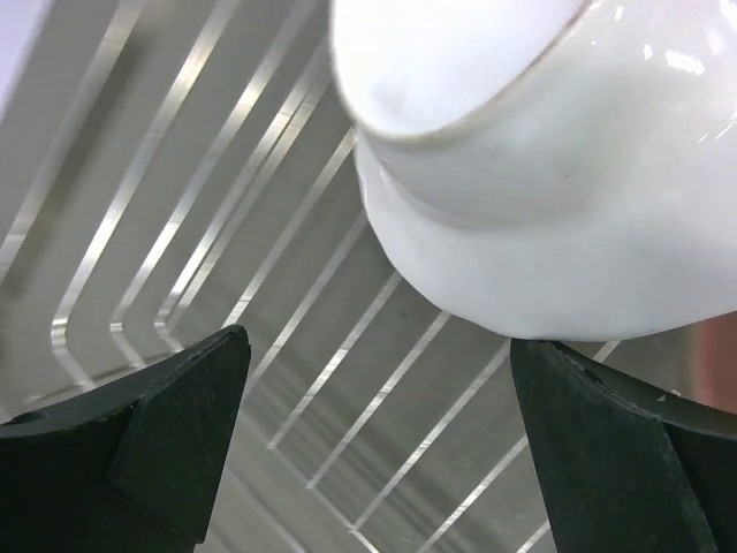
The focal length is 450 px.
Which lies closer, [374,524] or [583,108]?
[583,108]

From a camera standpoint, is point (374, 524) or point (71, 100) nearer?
point (374, 524)

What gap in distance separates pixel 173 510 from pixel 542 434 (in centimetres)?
9.1

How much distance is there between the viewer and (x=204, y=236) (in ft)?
0.926

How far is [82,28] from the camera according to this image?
31.9 cm

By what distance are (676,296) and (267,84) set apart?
24.3 cm

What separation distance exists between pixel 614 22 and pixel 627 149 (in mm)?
25

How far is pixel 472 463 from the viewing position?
227 mm

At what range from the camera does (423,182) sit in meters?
0.117

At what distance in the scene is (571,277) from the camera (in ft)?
0.363

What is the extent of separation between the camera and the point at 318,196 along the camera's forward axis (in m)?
0.255

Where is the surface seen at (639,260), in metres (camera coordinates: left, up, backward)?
(-0.060, 0.004, -0.102)

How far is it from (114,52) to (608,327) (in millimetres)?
353

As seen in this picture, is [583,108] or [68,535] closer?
[68,535]

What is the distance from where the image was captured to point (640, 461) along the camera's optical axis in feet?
0.239

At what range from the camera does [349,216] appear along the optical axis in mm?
249

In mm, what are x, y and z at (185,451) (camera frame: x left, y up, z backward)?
(44, -40, -103)
